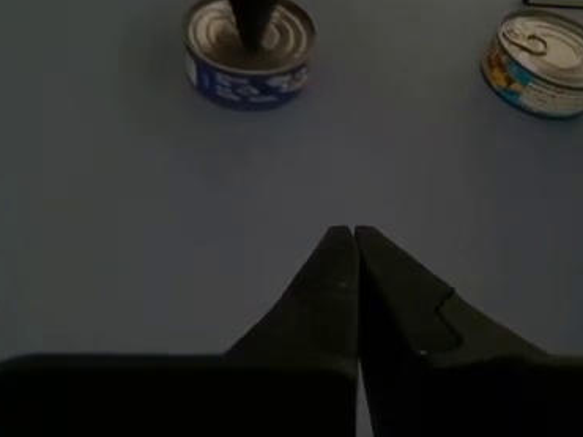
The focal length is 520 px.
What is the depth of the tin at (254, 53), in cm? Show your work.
Physical size ~ 7.6 cm
Endpoints: (186, 48), (310, 58)
Size in the image = sqrt((310 - 186)**2 + (58 - 48)**2) = 124 px
Distance from the camera = focal length * physical size / size in the image = 520 * 7.6 / 124 = 31.9 cm
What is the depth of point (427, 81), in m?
0.367
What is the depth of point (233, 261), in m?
0.260
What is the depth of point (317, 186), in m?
0.296
